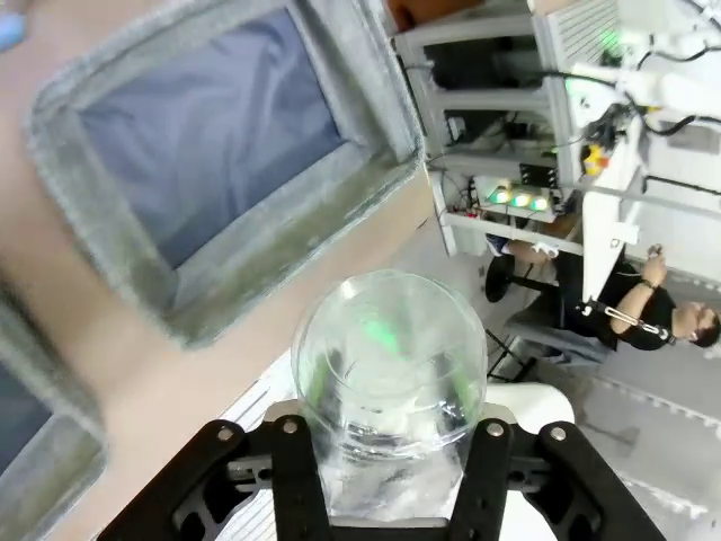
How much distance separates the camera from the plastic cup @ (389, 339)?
Approximately 11.6 cm.
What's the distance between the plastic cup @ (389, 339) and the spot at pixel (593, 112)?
Just about 139.6 cm.
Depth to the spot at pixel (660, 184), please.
That's 231.8 cm.
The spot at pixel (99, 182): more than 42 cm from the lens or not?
Nope.
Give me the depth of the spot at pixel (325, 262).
It's 44.6 cm away.
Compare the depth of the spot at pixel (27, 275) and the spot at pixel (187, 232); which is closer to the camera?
The spot at pixel (27, 275), I think.
